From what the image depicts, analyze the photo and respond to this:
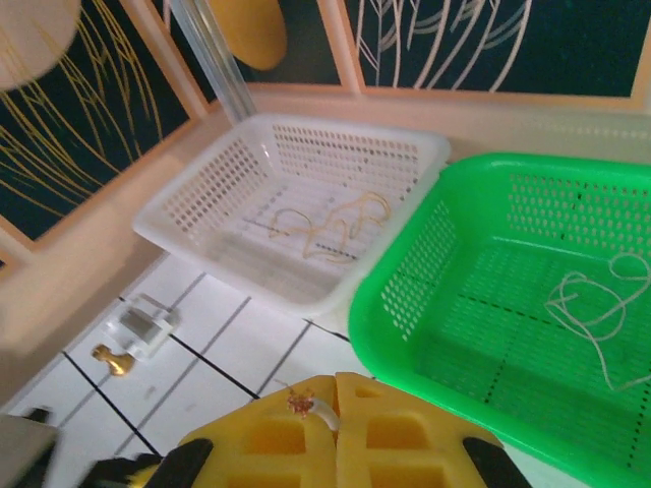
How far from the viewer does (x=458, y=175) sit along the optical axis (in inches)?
15.93

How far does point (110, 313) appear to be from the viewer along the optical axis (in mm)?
575

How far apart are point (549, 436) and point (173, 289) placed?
0.487 m

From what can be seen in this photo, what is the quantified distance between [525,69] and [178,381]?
51.1cm

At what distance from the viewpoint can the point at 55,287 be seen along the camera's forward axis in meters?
0.596

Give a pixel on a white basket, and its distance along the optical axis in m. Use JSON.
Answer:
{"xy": [204, 204], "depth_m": 0.600}

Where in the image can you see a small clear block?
[141, 325]

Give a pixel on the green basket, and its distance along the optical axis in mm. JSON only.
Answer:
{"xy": [407, 304], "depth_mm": 381}

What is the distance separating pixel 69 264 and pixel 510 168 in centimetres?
61.5

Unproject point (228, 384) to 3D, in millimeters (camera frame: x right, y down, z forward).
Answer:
(-106, 149, 437)

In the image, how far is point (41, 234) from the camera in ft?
1.853

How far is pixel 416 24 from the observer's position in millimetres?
452

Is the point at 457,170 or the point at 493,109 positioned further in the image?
the point at 493,109

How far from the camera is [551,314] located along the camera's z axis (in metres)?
0.374

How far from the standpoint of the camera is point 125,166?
0.630 metres

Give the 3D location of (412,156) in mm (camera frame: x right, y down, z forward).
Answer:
(103, -109, 473)

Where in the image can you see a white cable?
[324,408]

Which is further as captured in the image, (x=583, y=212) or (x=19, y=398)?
(x=19, y=398)

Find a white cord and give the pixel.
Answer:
(623,304)

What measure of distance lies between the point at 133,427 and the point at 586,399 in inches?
17.51

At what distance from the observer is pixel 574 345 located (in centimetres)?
35.0

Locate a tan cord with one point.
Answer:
(326,224)

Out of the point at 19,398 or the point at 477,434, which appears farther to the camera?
the point at 19,398
